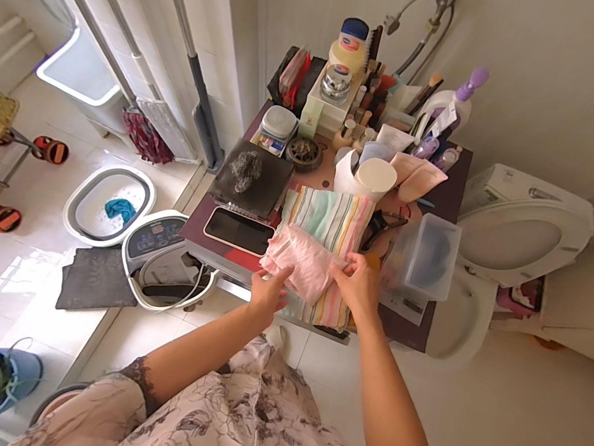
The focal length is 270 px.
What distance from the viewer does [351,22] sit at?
0.561 meters

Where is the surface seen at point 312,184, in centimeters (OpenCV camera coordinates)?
(4.0, -9.6, 68.6)

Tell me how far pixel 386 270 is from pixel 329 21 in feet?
2.440

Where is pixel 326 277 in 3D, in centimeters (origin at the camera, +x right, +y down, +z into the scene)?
(5.8, 10.4, 52.7)

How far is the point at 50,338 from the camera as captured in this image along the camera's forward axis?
45.48 inches

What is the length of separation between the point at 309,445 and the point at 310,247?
313 millimetres

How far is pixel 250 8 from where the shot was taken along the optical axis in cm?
79.0

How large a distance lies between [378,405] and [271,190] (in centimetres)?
43.1

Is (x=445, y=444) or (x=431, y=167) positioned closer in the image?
(x=431, y=167)

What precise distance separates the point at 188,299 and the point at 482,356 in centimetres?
173.5

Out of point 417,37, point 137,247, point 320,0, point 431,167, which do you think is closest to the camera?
point 431,167

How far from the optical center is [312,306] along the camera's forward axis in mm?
533

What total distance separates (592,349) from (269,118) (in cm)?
146.0

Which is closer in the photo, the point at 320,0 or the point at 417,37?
the point at 417,37

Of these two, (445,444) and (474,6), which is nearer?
(474,6)

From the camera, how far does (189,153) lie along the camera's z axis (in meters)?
1.251

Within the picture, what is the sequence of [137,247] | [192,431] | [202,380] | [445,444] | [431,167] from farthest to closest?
[445,444], [137,247], [431,167], [202,380], [192,431]

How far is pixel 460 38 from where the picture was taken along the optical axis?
68.6 centimetres

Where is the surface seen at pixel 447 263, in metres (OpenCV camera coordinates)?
(0.316, 0.086, 0.573)

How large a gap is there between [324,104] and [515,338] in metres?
1.807

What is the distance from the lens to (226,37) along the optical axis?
75.4 cm

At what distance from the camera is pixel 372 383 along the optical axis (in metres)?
0.386

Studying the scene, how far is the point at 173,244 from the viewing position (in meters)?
1.046
